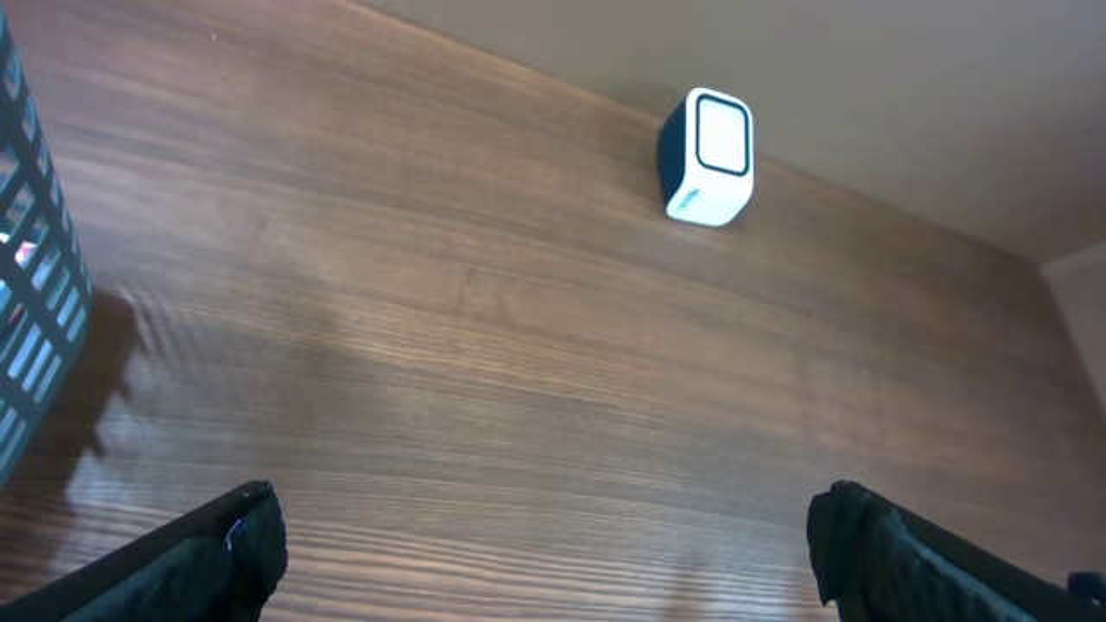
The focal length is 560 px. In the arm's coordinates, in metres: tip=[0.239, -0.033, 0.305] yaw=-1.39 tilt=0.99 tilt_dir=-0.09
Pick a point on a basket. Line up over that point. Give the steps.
Basket: at (26, 329)
Going straight down, the gripper lands at: (363, 578)
Offset right in the image ≈ -0.177 m
Offset up in the image ≈ 0.097 m
Image right, in the arm's axes = (cos(yaw), sin(yaw)) = (cos(-1.39), sin(-1.39)) = (0.180, -0.984)
Image up, in the arm's axes = (-sin(yaw), cos(yaw)) = (0.984, 0.180)
Move = offset right × image right + offset up × image up = -0.177 × (0.180, -0.984) + 0.097 × (0.984, 0.180) = (0.064, 0.192) m
Goal = tip + move = (0.239, -0.033) + (0.064, 0.192) = (0.303, 0.159) m
Distance to move = √(0.064² + 0.192²) = 0.202 m
Lined up already (within 0.02 m)? 0.202 ≥ 0.02, so no
